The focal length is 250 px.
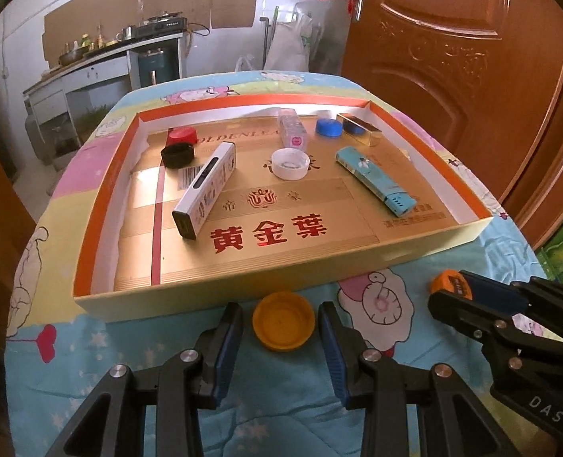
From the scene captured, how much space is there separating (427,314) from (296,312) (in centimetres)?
8.5

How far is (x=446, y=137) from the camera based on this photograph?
1.722ft

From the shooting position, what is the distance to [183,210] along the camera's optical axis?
132 mm

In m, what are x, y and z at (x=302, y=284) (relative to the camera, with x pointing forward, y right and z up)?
(0.127, 0.011, -0.029)

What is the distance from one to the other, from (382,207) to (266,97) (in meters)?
0.184

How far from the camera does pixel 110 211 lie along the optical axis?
143 mm

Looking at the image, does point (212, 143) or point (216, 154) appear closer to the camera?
point (216, 154)

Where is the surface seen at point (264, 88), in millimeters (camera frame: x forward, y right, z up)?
(374, -30, 244)

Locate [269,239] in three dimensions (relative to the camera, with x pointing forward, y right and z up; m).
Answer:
(0.155, -0.007, -0.007)

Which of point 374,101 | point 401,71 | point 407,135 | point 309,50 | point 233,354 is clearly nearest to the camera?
point 233,354

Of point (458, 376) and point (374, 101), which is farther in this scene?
point (374, 101)

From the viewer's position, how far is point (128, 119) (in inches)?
11.50

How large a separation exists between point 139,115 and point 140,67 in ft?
4.878

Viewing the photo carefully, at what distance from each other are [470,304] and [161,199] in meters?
0.214

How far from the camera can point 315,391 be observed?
9.7 cm

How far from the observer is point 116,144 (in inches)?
9.19

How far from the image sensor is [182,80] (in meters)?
0.435

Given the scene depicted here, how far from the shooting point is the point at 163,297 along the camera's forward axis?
0.099 metres

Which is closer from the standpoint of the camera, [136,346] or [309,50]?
[136,346]

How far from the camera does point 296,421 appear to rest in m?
0.087

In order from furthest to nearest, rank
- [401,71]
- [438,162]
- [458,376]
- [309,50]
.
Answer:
1. [309,50]
2. [401,71]
3. [438,162]
4. [458,376]

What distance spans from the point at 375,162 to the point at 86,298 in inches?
9.91

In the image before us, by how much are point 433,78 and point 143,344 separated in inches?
31.57
